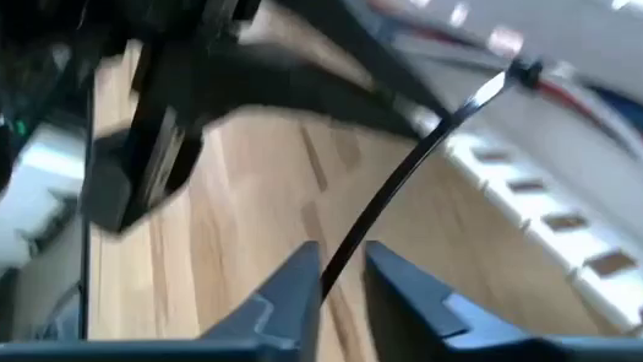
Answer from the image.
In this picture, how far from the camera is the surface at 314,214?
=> 18.8 cm
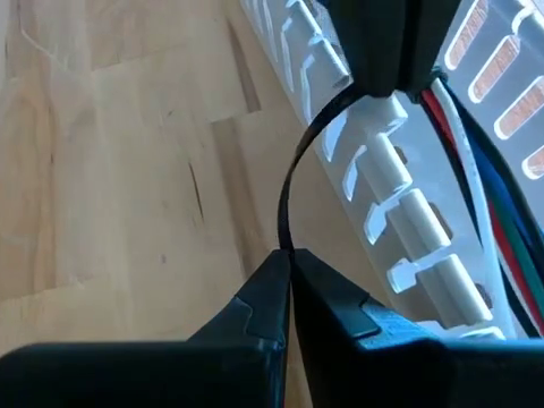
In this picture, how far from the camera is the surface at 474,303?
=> 6.9 cm
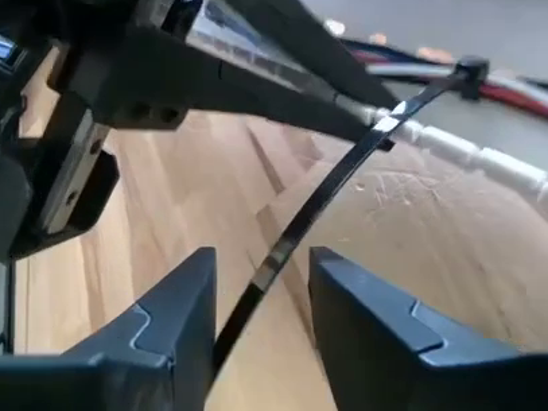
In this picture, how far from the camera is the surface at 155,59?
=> 11.3 cm
